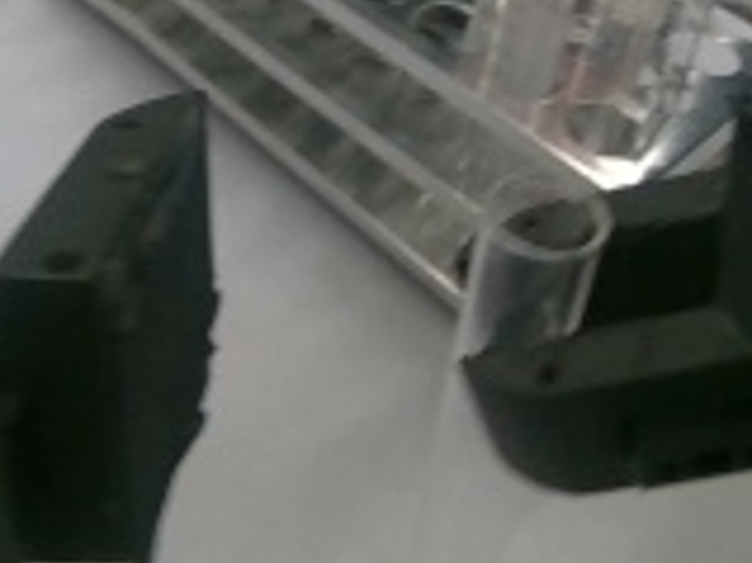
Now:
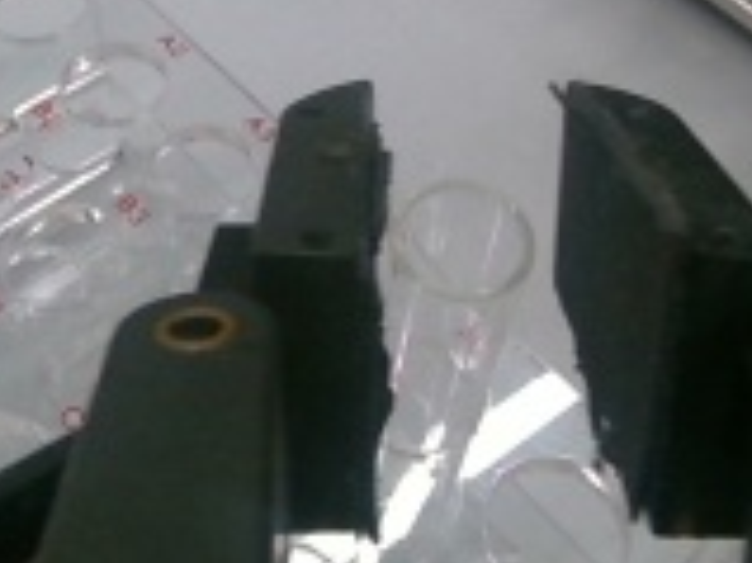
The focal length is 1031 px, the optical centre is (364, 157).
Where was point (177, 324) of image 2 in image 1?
on the gripper
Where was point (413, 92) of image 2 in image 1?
hidden
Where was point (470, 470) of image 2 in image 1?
out of view
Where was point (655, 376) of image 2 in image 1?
on the gripper
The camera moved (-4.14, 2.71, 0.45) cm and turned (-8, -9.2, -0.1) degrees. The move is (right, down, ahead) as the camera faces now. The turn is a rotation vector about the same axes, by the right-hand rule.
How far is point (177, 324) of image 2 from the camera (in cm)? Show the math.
Same point in image 1: it moves with the camera, so can't triangulate
Depth by eye ~ 7.3 cm
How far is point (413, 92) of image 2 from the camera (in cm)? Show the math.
Same point in image 1: hidden, so can't triangulate
Depth by eye ~ 26.1 cm
